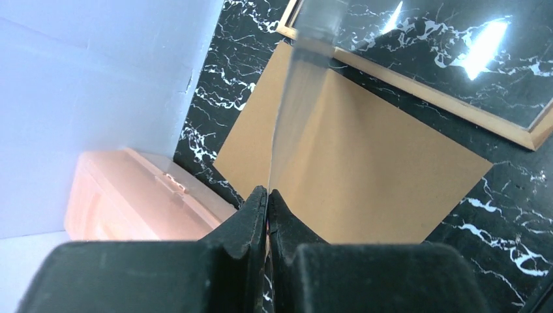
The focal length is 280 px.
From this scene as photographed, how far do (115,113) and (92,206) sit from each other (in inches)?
8.08

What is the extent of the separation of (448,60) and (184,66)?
55.0 cm

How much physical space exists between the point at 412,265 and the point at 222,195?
1.995 ft

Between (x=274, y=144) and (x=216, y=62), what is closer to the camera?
(x=274, y=144)

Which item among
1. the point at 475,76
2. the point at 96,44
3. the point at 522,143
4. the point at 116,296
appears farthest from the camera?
the point at 96,44

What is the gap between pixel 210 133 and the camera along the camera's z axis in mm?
658

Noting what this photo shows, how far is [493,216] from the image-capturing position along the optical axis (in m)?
0.343

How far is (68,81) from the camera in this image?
0.526m

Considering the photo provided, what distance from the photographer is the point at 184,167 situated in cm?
71.2

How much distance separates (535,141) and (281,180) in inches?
14.09

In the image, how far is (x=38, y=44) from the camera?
1.556 feet

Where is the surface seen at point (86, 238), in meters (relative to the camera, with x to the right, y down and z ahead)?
(-0.362, 0.156, 0.546)

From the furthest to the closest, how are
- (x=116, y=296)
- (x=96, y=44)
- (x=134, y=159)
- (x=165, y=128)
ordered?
1. (x=165, y=128)
2. (x=134, y=159)
3. (x=96, y=44)
4. (x=116, y=296)

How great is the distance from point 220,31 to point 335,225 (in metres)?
0.505

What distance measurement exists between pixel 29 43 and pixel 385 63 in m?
0.583

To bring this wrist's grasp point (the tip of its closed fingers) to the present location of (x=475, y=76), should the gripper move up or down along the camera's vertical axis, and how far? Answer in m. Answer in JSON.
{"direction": "up", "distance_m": 0.125}

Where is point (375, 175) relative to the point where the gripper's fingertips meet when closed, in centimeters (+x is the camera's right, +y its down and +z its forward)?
(16.1, 0.6, 27.8)

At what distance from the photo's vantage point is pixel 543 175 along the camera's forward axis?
1.047 feet

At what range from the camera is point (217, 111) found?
647 millimetres

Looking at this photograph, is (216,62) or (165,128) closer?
(216,62)

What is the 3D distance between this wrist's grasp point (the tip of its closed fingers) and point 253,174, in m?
0.424

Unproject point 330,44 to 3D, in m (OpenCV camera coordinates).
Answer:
(0.101, -0.198, 0.484)

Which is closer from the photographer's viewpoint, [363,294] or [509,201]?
[363,294]

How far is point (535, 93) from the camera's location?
32.6cm

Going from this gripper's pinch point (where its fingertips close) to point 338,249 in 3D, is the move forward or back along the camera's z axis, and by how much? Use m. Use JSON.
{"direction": "back", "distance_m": 0.116}

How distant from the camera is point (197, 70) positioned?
695 mm

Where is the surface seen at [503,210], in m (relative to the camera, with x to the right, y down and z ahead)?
(0.282, 0.062, 0.338)
